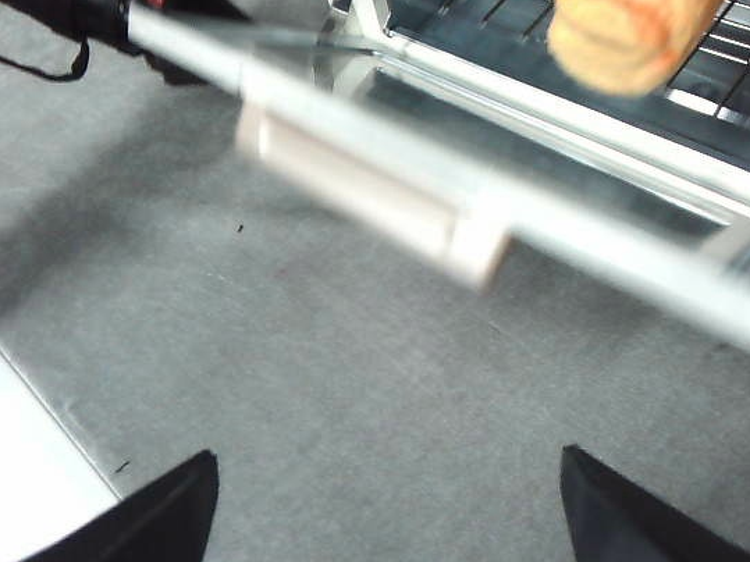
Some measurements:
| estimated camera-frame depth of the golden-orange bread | 10 inches. |
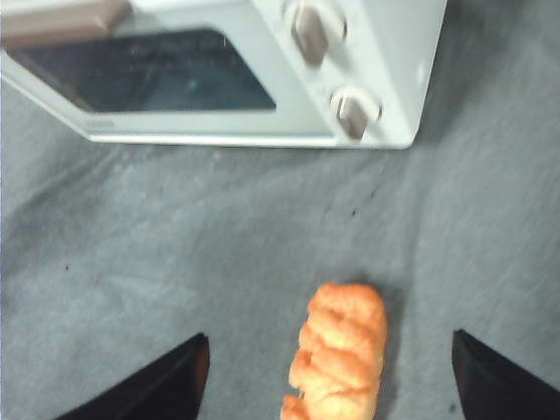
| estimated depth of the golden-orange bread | 11 inches. |
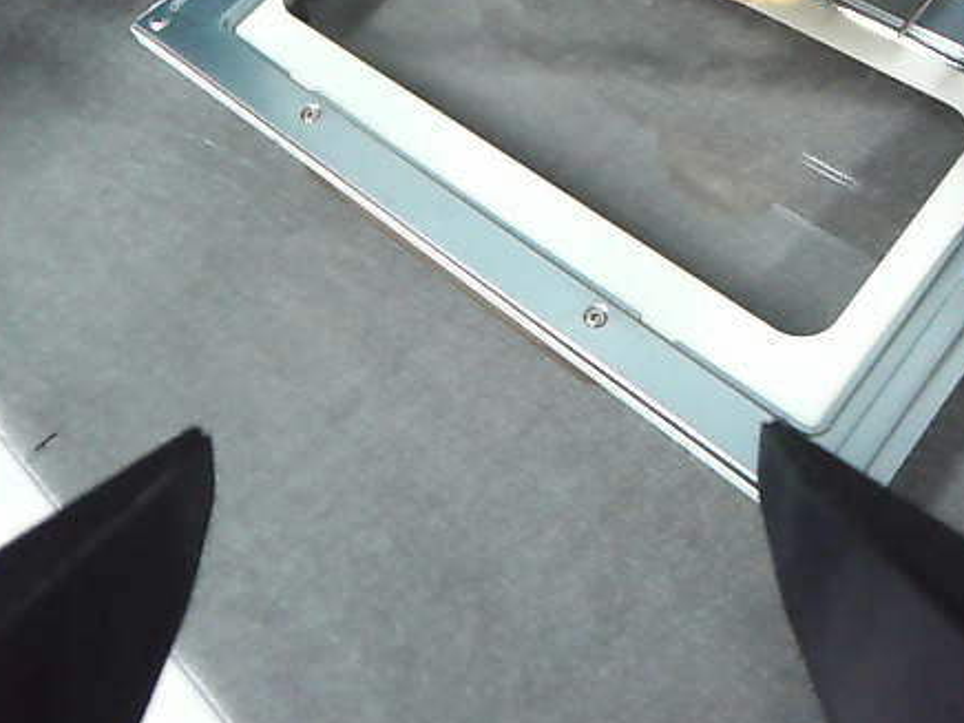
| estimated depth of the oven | 13 inches. |
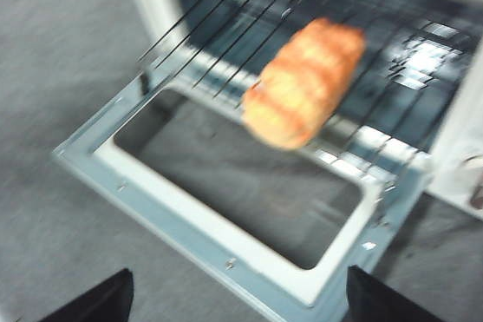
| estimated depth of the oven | 14 inches. |
